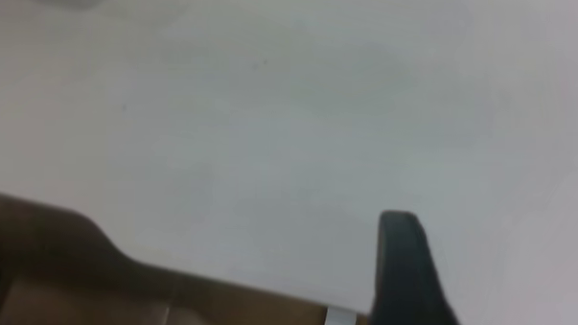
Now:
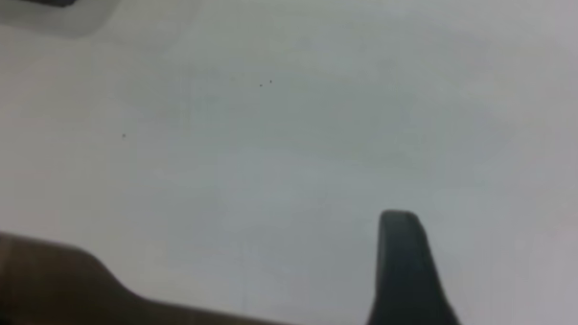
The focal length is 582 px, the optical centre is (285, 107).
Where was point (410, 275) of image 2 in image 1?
on the gripper
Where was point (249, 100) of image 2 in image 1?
[242, 80]
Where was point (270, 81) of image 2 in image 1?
[263, 64]
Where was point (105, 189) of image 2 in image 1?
[102, 157]
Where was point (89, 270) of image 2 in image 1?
[84, 232]
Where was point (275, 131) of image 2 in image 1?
[264, 112]
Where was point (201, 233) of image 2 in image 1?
[190, 203]
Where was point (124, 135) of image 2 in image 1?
[121, 107]
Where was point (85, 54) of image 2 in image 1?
[87, 26]
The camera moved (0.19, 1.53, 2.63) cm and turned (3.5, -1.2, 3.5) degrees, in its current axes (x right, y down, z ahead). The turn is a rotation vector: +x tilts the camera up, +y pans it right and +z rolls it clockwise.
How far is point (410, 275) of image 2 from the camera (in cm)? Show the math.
Same point in image 1: it moves with the camera, so can't triangulate
Estimated depth ≈ 9.6 cm
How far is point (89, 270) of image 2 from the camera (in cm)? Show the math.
Same point in image 1: (84, 232)
Lens distortion: small
With the camera's turn undone = (84, 232) rotated by (-3.5, 1.2, -3.5) degrees = (104, 281)
Parallax in x = 104 - 89 = 15 px
Pixels from centre = 104 - 285 = -181 px
Depth = (focal length × move right - pixels from centre × move ahead) / parallax = (582 × 0.19 - (-181) × 2.63) / 15 = (110.58 - (-476.03)) / 15 = 586.61 / 15 = 39.1 cm
